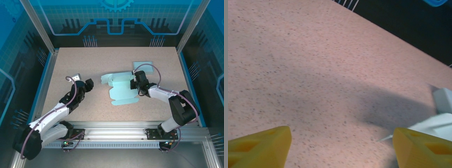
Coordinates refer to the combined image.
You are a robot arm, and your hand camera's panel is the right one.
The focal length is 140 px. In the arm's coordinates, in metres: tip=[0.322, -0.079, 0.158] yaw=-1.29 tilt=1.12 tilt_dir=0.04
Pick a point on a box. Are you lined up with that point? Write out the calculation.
Box: at (441, 122)
Going straight down, the gripper lands at: (298, 155)
Gap right in the picture: about 0.166 m
Gap up in the picture: about 0.038 m
Picture right, in the arm's axes = (cos(yaw), sin(yaw)) = (cos(-1.29), sin(-1.29)) = (0.277, -0.961)
Picture up, in the arm's axes = (-sin(yaw), cos(yaw)) = (0.961, 0.277)
Move = gap right * picture right + gap up * picture up = 0.166 * (0.277, -0.961) + 0.038 * (0.961, 0.277) = (0.083, -0.149) m
Goal = tip + move = (0.322, -0.079) + (0.083, -0.149) = (0.405, -0.228) m
Length of the move = sqrt(0.083^2 + (-0.149)^2) = 0.171 m
Lined up (within 0.02 m)? 0.171 >= 0.02, so no
